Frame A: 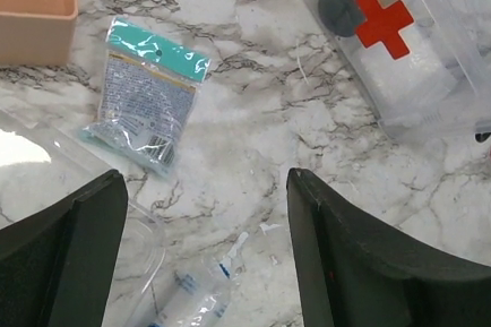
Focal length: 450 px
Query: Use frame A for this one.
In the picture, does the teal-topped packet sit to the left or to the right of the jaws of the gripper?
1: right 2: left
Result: 2
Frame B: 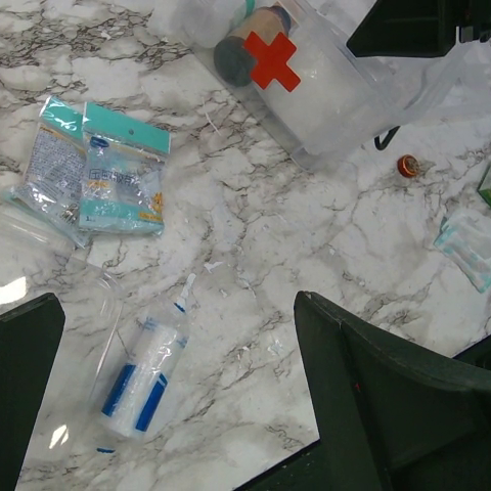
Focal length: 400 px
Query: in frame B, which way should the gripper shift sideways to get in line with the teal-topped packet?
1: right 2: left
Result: 2
